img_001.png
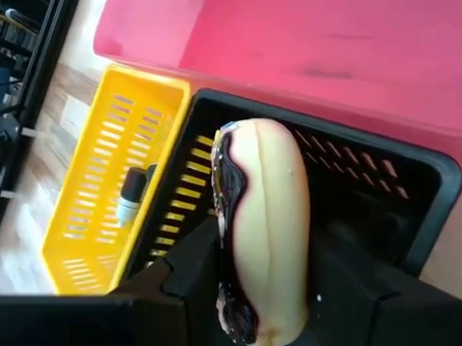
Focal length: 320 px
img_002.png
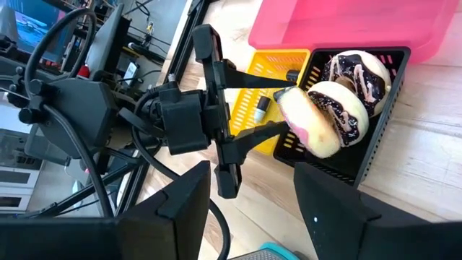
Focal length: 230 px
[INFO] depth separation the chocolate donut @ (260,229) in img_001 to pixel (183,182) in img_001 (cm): 7.3
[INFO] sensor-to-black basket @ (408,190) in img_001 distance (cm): 10.9
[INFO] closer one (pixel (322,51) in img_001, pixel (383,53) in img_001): pixel (383,53) in img_001
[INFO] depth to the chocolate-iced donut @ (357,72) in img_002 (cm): 25.0
